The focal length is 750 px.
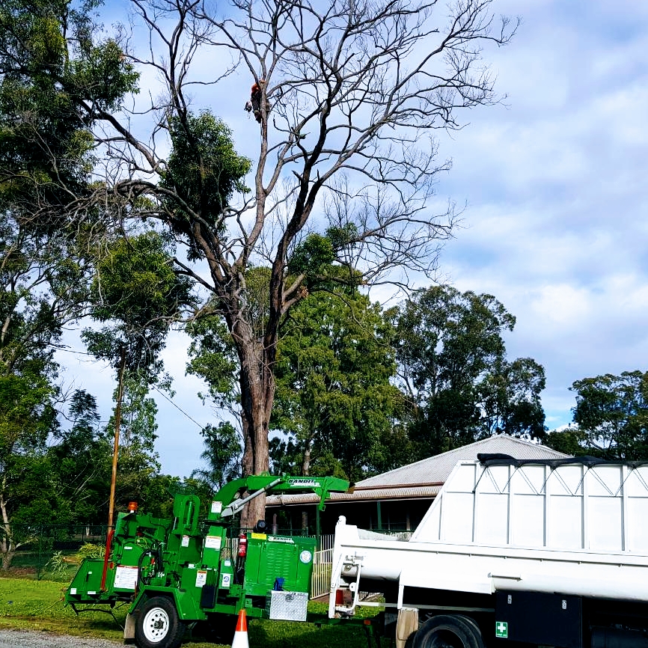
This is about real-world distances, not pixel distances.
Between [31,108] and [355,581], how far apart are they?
17.1 metres

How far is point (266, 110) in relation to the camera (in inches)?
895

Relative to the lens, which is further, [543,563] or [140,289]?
[140,289]

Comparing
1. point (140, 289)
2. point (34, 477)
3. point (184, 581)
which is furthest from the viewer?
point (34, 477)

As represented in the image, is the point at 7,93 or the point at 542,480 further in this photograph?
the point at 7,93

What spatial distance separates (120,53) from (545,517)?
1741 cm

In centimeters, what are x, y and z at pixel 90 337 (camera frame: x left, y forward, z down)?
(830, 2669, 47)

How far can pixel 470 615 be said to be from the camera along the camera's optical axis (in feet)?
29.2

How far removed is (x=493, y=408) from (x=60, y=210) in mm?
39727

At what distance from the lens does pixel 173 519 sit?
1209cm

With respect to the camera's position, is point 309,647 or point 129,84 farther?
point 129,84

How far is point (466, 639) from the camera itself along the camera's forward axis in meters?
8.64

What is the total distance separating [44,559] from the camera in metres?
27.8

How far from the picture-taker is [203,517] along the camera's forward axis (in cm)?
1275

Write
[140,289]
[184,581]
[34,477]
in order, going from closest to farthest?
[184,581] → [140,289] → [34,477]

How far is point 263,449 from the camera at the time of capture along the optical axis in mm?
20312

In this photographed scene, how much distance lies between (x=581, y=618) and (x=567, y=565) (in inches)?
21.5

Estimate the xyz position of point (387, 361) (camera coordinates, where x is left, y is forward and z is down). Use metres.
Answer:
(-3.78, 44.28, 2.23)

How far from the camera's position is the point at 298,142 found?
2234cm

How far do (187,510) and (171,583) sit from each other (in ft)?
3.64

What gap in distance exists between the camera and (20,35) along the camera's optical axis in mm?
20891

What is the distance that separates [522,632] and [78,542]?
23230 mm

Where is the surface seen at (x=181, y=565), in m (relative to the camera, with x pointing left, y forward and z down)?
(2.21, 11.64, 3.75)
